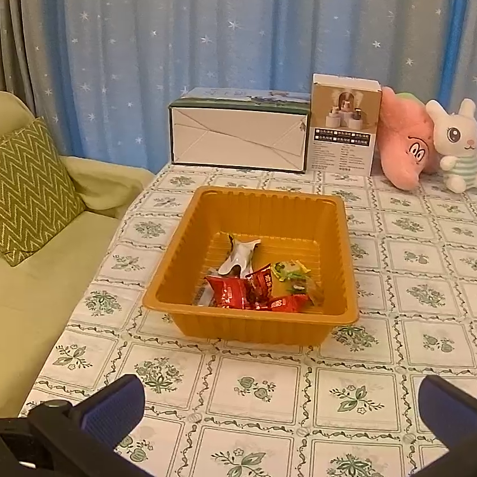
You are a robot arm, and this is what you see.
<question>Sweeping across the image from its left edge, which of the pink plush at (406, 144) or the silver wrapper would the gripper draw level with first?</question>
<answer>The silver wrapper.</answer>
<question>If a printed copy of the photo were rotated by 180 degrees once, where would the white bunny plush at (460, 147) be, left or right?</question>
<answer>Left.</answer>
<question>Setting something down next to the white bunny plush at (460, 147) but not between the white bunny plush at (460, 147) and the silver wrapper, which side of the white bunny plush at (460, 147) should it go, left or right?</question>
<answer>Right.</answer>
